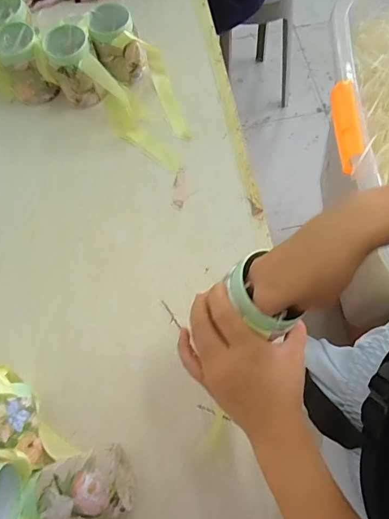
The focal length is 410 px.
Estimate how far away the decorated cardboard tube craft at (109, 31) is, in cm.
65.7
